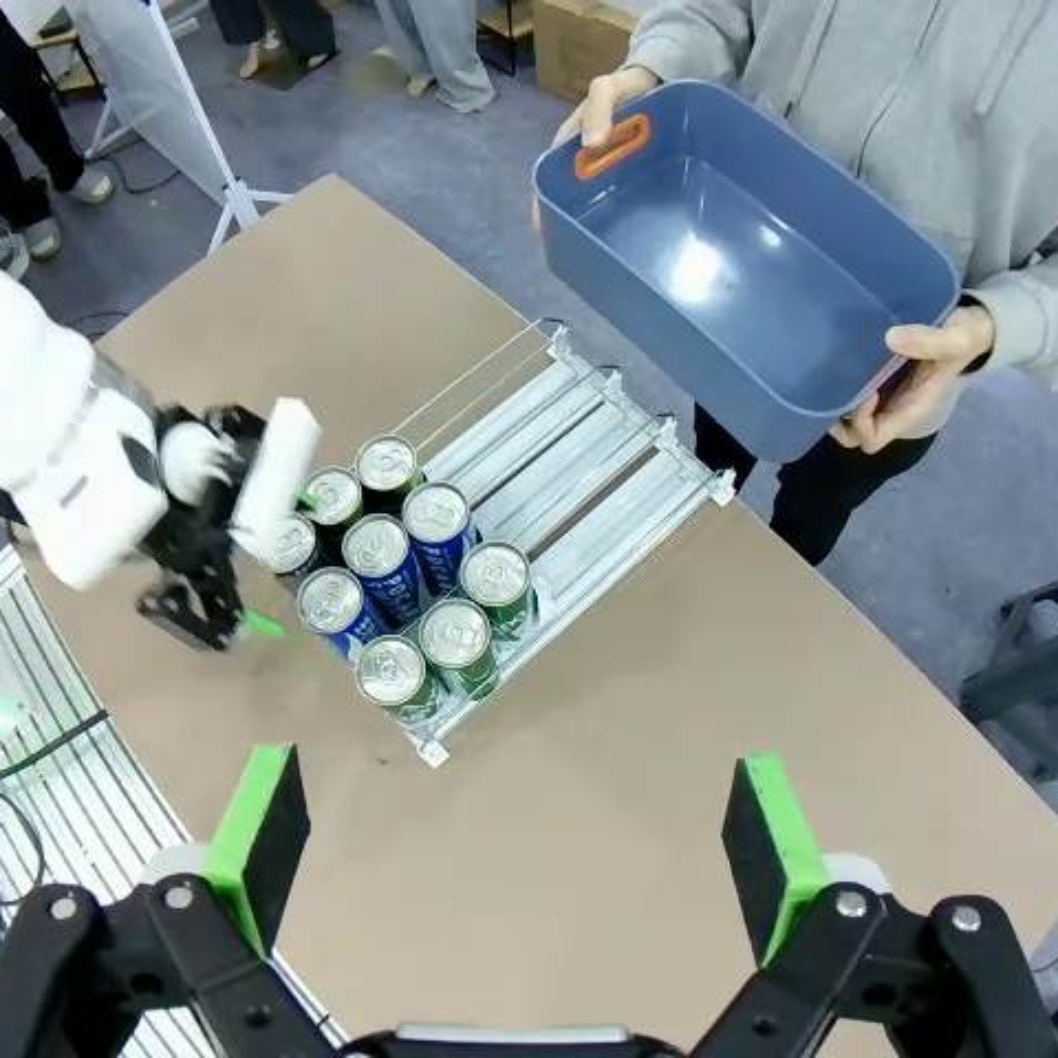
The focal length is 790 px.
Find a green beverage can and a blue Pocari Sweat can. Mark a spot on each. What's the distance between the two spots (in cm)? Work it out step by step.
Green beverage can: pixel (497, 583), depth: about 58.0 cm
Blue Pocari Sweat can: pixel (375, 545), depth: about 59.6 cm
Offset in the image plane: about 9.6 cm
Depth offset = 59.6 - 58.0 = 1.6 cm
Distance = sqrt(offset in the image plane^2 + depth offset^2) = sqrt(9.6^2 + 1.6^2) = 9.7 cm
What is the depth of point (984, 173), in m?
0.467
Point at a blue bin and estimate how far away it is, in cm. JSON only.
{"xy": [728, 247], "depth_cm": 59.8}
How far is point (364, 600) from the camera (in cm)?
58.6
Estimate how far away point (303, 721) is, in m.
0.694
